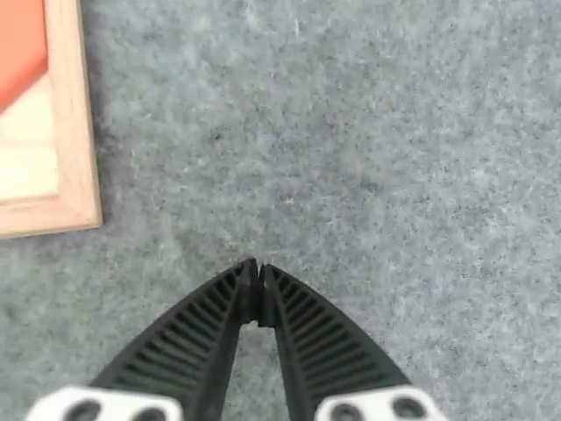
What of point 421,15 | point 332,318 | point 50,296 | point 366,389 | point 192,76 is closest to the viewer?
point 366,389

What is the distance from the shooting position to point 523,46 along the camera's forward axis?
0.635 feet

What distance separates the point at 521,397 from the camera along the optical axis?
16.8cm

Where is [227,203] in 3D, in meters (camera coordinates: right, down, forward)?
(-0.023, -0.003, 0.146)

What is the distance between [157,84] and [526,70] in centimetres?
17.1

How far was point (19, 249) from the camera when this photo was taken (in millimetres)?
127

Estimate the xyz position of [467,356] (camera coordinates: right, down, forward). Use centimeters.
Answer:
(7.4, 6.0, 16.4)

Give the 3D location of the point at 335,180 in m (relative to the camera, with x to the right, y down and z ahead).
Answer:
(0.019, -0.012, 0.158)

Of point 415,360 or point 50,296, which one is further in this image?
point 415,360

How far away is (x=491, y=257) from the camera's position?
17.3cm

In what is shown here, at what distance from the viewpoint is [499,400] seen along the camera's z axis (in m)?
0.165

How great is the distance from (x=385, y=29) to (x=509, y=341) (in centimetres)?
14.5

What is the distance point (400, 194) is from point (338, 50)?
6.6cm

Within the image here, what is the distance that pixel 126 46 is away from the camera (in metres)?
0.145

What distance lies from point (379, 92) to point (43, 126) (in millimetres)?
128

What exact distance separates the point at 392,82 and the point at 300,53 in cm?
4.2

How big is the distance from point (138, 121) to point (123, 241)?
4.3cm

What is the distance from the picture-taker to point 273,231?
0.149 m

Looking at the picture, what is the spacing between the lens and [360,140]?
6.44 inches

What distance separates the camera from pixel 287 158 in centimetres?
15.4

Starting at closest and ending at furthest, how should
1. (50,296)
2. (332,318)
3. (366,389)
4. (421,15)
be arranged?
(366,389), (332,318), (50,296), (421,15)

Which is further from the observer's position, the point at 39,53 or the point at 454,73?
the point at 454,73

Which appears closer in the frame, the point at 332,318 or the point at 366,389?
the point at 366,389
